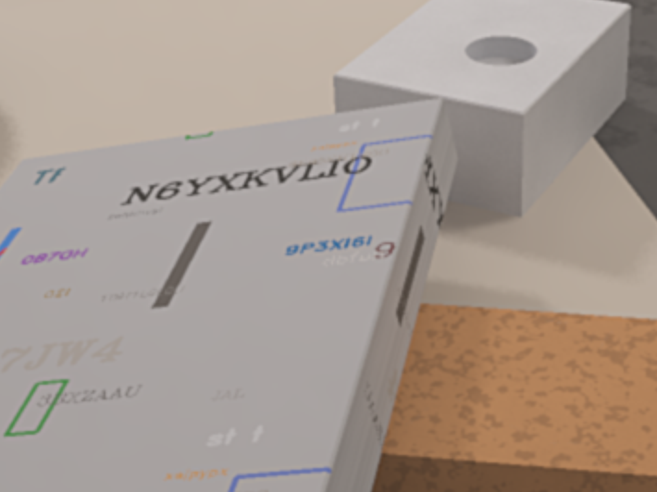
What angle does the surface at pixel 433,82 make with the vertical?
90°
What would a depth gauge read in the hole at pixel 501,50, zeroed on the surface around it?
0.6 centimeters
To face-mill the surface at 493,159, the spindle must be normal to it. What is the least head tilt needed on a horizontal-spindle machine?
0°
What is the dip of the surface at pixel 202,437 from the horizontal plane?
12°
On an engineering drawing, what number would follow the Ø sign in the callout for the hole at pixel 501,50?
1.9 centimeters
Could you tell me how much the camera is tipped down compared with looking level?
31°
